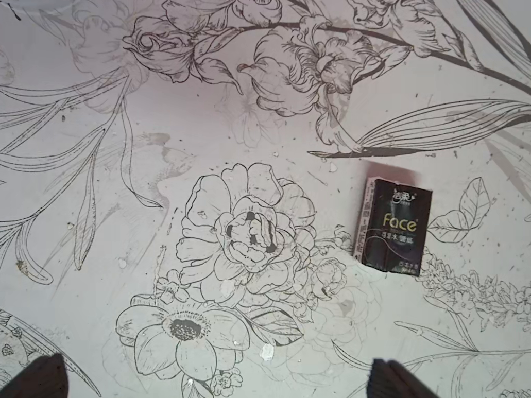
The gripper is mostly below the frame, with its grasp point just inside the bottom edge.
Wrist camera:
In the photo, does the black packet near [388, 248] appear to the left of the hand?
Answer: No
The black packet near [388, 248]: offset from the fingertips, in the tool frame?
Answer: Right: 4.8 inches / down: 2.6 inches / forward: 5.6 inches
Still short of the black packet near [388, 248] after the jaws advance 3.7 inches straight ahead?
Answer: Yes
